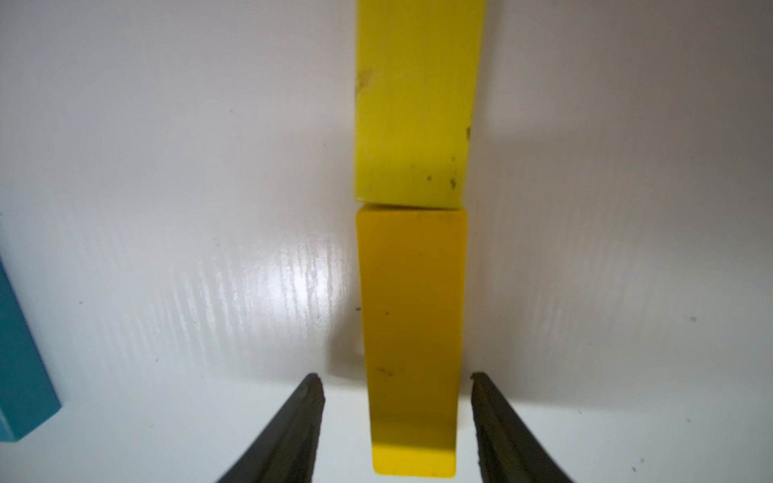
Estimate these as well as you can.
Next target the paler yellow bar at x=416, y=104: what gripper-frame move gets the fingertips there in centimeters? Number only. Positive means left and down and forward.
[-0.5, -8.5, 1.0]
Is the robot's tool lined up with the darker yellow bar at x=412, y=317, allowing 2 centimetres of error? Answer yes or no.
no
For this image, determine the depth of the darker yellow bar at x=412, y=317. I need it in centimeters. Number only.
8.1
